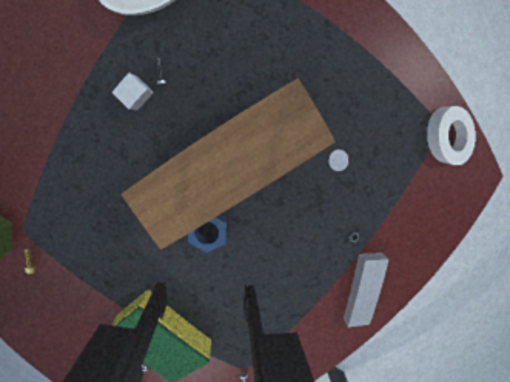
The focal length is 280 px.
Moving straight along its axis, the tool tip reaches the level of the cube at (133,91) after 7.9cm.
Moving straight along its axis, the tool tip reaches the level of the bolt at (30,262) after 10.3cm.
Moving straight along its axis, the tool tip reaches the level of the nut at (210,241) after 9.5cm.
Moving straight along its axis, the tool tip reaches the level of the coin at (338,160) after 9.7cm.
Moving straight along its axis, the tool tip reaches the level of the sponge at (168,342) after 7.5cm.
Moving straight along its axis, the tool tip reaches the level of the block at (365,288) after 8.9cm.
